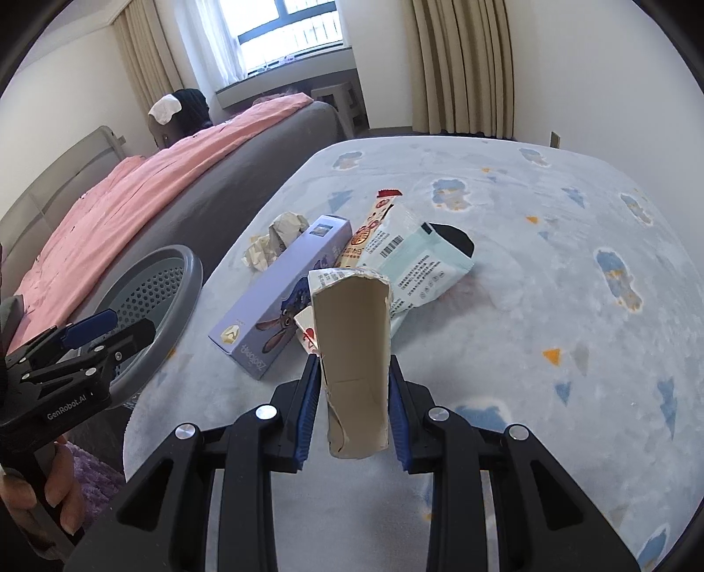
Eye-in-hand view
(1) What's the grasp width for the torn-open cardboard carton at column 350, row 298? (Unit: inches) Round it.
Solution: 1 in
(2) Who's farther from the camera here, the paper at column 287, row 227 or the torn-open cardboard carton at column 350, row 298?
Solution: the paper
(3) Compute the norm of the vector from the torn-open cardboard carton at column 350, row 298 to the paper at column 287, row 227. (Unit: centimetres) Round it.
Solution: 16 cm
